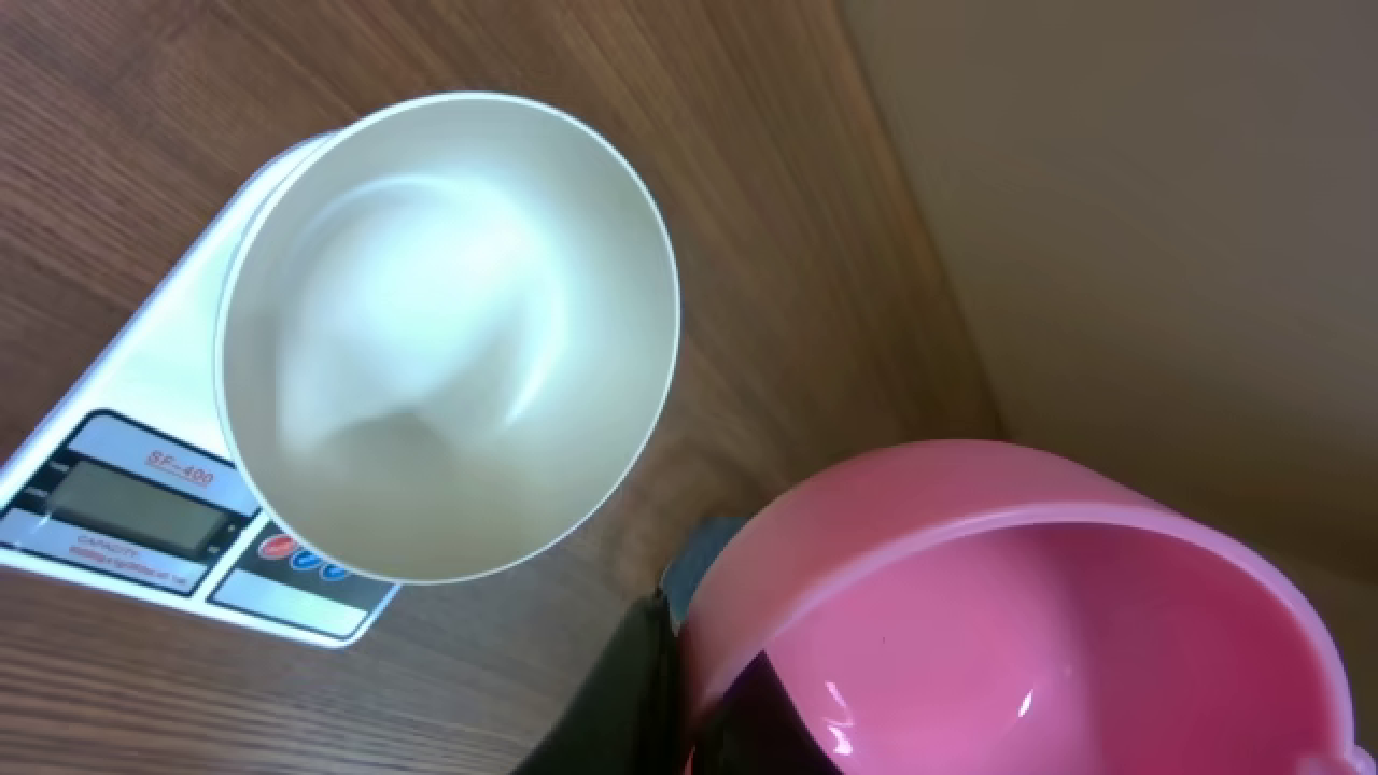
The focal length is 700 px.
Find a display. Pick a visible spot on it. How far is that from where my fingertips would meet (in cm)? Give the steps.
Where the fingertips would meet: pixel (683, 636), depth ≈ 9.5 cm
Display: pixel (102, 498), depth ≈ 24.3 cm
Forward = object depth − fingertip depth = 24.3 − 9.5 = 14.8 cm
Right of the fingertips ≈ -20.5 cm
Down from the fingertips ≈ 0.4 cm
Total distance = √(forward² + right² + down²) = √(14.8² + (-20.5)² + 0.4²) = 25.3 cm
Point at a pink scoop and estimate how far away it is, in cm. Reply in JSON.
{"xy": [1006, 623], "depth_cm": 11.2}
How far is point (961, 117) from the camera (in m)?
0.491
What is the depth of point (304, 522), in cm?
21.7
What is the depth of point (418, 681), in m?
0.377
